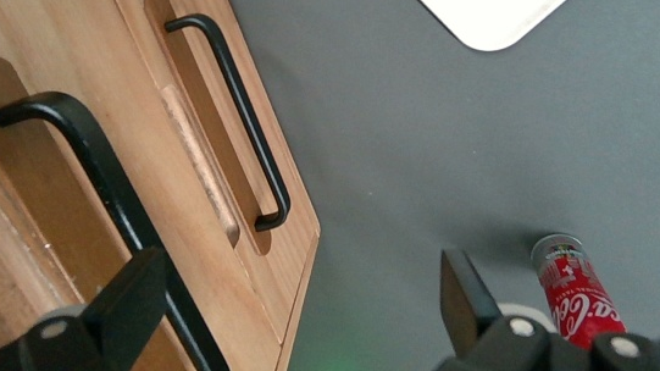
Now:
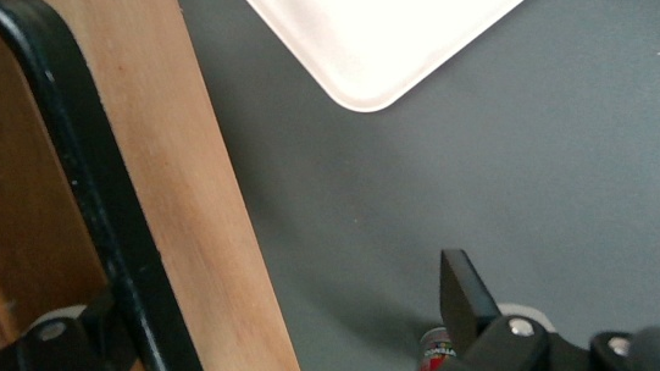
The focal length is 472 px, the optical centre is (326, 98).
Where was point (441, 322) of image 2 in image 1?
[550, 231]
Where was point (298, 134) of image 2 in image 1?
[420, 81]
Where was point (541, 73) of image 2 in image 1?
[645, 1]
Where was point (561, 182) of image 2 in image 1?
[659, 93]
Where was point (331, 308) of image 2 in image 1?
[448, 236]
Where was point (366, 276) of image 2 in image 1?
[483, 201]
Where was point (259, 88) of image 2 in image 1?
[382, 42]
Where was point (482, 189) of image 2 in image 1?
[590, 109]
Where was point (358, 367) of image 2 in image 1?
hidden
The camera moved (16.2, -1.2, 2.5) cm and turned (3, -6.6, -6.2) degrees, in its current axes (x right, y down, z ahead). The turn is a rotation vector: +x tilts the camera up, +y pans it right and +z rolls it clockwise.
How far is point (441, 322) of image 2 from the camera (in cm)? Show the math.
Match in image 1: (550, 231)
Lens distortion: small
Corrected for the turn = (550, 231) rotated by (-3, 6.6, 6.2) degrees = (607, 296)
Disparity in x = 607 - 441 = 166 px
Pixels from centre = 607 - 326 = 281 px
Depth = (focal length * move right - pixels from centre * move ahead) / disparity = (472 * 16.2 - 281 * 2.5) / 166 = (7646.4 - 702.5) / 166 = 6943.9 / 166 = 41.8 cm
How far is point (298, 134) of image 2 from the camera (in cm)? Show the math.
Match in image 1: (420, 81)
Lens distortion: small
Corrected for the turn = (420, 81) rotated by (-3, 6.6, 6.2) degrees = (478, 119)
Disparity in x = 478 - 298 = 180 px
Pixels from centre = 478 - 326 = 152 px
Depth = (focal length * move right - pixels from centre * move ahead) / disparity = (472 * 16.2 - 152 * 2.5) / 180 = (7646.4 - 380) / 180 = 7266.4 / 180 = 40.4 cm
